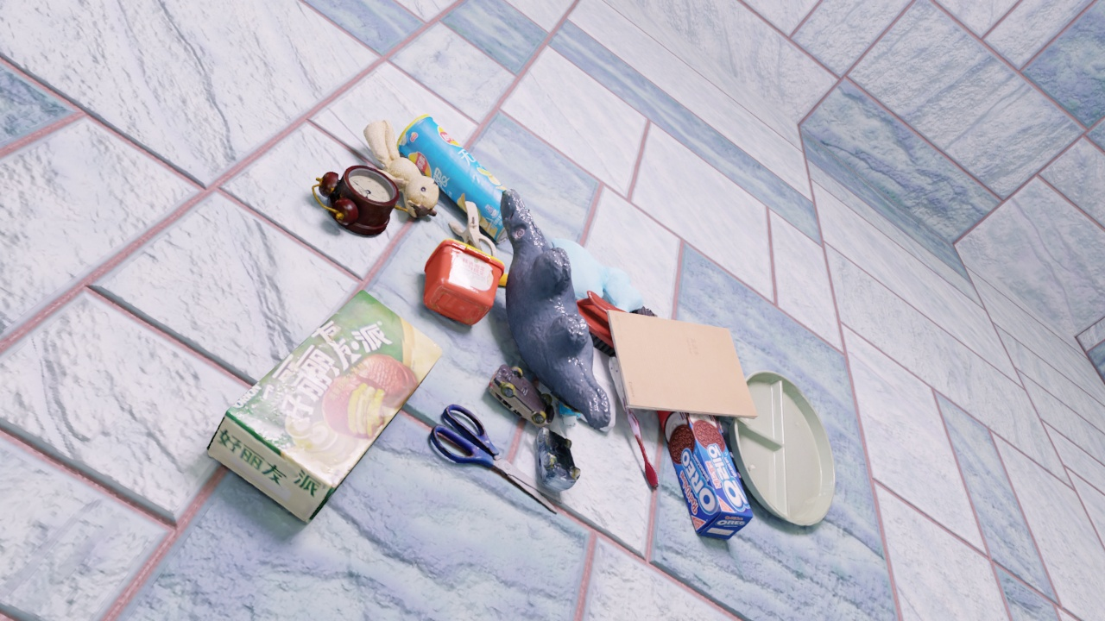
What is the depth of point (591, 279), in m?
1.180
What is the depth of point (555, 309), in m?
0.953
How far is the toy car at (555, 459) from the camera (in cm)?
90.8
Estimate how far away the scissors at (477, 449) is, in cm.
86.2
